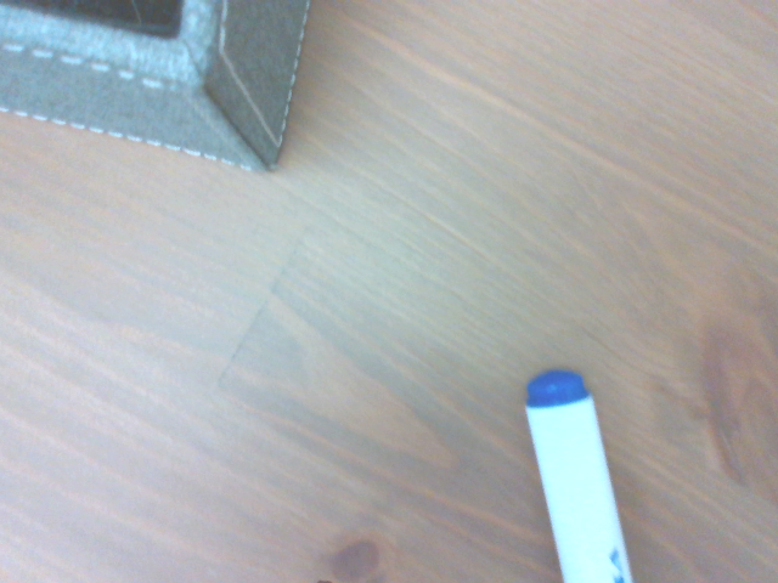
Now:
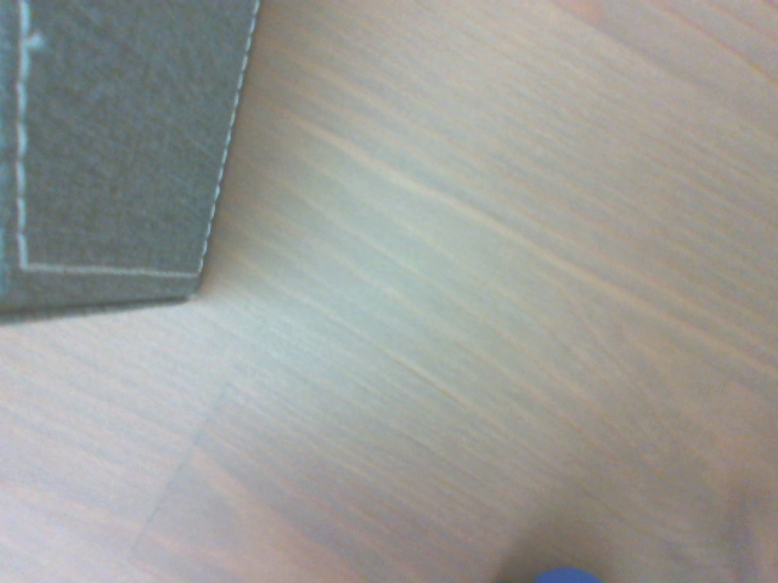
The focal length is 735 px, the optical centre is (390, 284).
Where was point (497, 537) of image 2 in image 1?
[518, 367]
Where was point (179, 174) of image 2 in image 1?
[278, 45]
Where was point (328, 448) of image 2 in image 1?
[380, 296]
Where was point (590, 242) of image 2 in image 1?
[591, 126]
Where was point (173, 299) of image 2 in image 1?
[263, 160]
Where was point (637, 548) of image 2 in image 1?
[630, 375]
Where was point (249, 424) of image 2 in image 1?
[315, 276]
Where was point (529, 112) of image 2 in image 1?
[541, 20]
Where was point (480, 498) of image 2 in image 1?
[504, 336]
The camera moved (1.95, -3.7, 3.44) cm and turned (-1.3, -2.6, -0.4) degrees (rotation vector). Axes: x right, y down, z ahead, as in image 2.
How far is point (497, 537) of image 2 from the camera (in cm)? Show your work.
In image 1: (518, 367)
Lens distortion: small
With the camera's turn undone = (518, 367) rotated by (1.3, 2.6, 0.4) degrees = (552, 352)
Parallax in y = 352 − 537 = -185 px
Pixels from centre = 352 − 284 = 68 px
Depth = (focal length × move down − pixels from centre × move ahead) ÷ parallax = (735 × (-3.7) − 68 × 3.44) ÷ (-185) = (-2719.5 − 233.92) ÷ (-185) = -2953.42 ÷ (-185) = 16.0 cm
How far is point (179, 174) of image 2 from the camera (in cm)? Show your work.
In image 1: (278, 45)
Lens distortion: small
With the camera's turn undone = (278, 45) rotated by (1.3, 2.6, 0.4) degrees = (313, 27)
Parallax in y = 27 − 174 = -147 px
Pixels from centre = 27 − 284 = -257 px
Depth = (focal length × move down − pixels from centre × move ahead) ÷ parallax = (735 × (-3.7) − (-257) × 3.44) ÷ (-147) = (-2719.5 − (-884.08)) ÷ (-147) = -1835.42 ÷ (-147) = 12.5 cm
